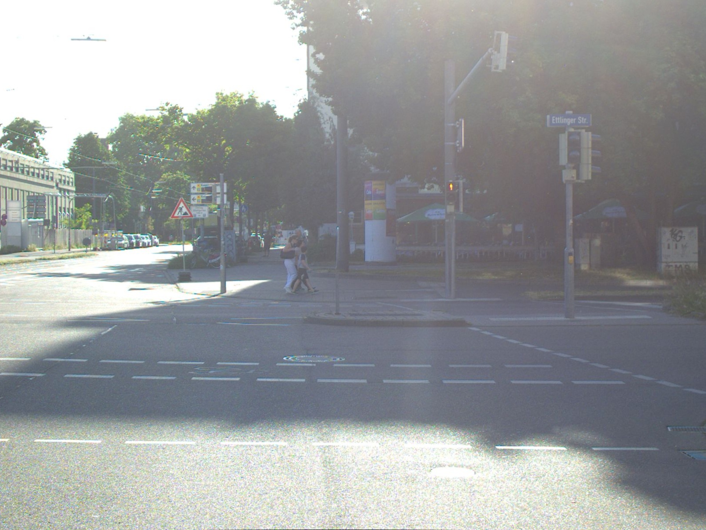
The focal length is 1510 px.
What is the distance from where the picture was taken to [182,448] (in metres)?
11.1

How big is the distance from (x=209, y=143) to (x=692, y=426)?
212 ft

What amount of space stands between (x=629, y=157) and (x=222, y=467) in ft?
112

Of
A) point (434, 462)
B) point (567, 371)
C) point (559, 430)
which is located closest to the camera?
point (434, 462)

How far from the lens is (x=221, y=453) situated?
10981mm

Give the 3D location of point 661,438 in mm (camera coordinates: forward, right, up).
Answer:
(12354, 2506, -1398)

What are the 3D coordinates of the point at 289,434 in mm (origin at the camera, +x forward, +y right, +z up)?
(12110, -507, -1349)

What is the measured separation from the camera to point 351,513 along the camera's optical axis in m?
8.70

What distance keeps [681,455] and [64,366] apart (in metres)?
8.37

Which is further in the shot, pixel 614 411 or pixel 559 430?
pixel 614 411

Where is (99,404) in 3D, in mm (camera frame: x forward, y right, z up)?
(13970, -2343, -1285)

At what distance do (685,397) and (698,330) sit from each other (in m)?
8.25

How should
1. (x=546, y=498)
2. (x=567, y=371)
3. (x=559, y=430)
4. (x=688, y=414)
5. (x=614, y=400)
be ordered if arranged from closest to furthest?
(x=546, y=498)
(x=559, y=430)
(x=688, y=414)
(x=614, y=400)
(x=567, y=371)

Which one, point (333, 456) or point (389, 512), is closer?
point (389, 512)

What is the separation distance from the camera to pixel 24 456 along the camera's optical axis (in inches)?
417

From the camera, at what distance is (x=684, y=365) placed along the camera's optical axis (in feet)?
61.1

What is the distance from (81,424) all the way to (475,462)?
3.52m

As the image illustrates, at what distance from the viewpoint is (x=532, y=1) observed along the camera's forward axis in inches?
1907

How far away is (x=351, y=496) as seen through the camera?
921 cm

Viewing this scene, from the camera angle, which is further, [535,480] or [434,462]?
[434,462]

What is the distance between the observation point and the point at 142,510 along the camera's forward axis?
28.3 ft

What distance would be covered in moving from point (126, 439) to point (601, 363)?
8599mm

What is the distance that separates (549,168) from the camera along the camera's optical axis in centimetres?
4443
